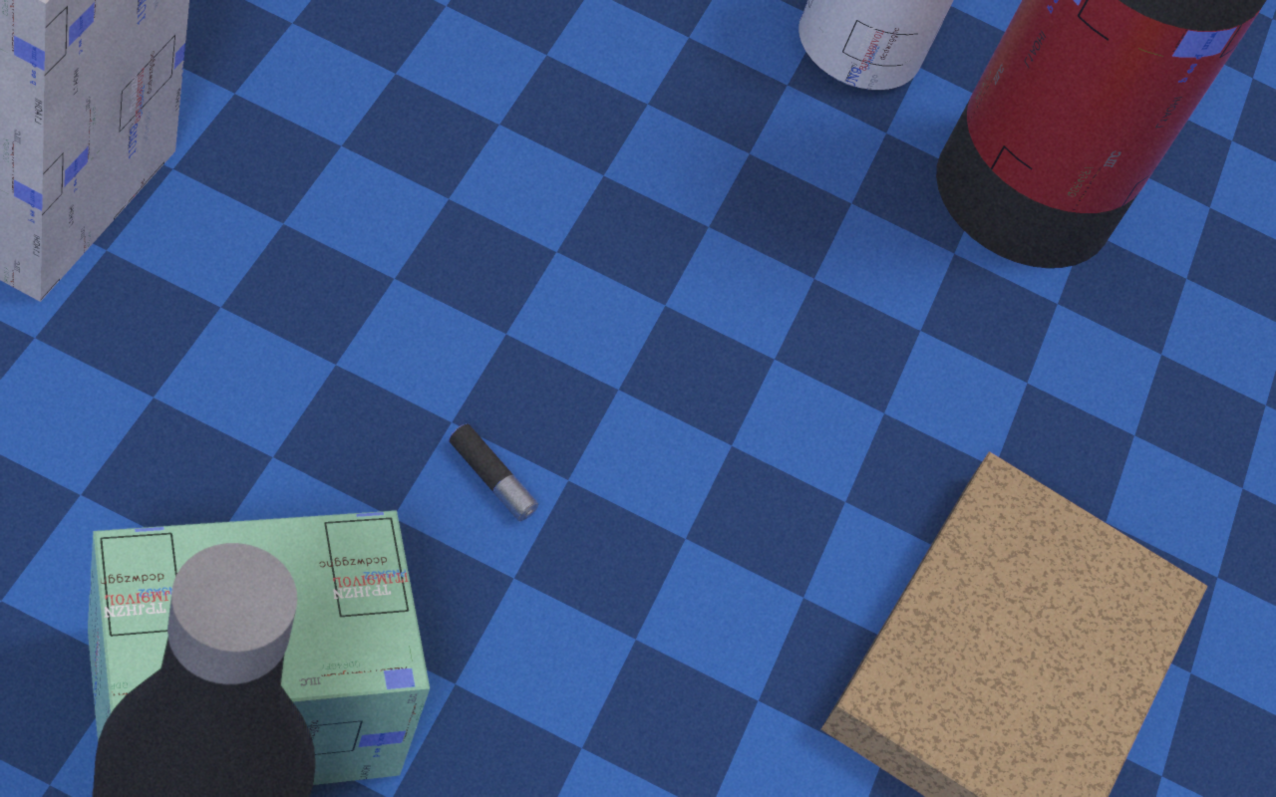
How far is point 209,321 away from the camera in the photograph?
832 millimetres

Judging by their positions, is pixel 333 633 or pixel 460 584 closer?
pixel 333 633

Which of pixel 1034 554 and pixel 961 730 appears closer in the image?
pixel 961 730

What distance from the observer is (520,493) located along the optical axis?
808 millimetres

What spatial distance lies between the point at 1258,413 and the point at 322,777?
460mm

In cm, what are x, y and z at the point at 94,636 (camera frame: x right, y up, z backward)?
(-18.5, -8.1, -71.1)

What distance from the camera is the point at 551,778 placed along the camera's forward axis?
0.754 m

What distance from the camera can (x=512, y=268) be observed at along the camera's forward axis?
2.903 ft

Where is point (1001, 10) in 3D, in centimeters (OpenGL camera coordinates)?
(18.3, 19.6, -105.6)

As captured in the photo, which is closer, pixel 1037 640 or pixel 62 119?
pixel 62 119

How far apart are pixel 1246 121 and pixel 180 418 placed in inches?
22.12

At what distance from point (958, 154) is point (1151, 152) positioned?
0.090m

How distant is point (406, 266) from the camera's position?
2.860ft

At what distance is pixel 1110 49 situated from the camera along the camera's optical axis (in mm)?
853

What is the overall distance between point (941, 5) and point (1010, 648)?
1.028ft

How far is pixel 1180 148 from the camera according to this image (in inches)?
40.50

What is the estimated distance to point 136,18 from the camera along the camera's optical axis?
766mm
